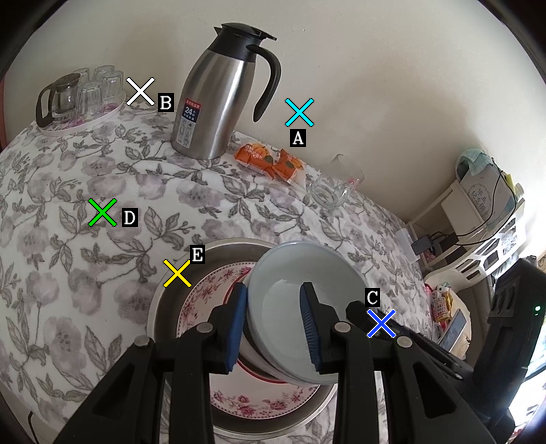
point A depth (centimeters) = 47.9
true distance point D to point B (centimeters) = 42.9
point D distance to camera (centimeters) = 23.2
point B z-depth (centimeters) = 40.1
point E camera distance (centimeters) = 19.5
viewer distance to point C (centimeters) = 13.0
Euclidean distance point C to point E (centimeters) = 19.0
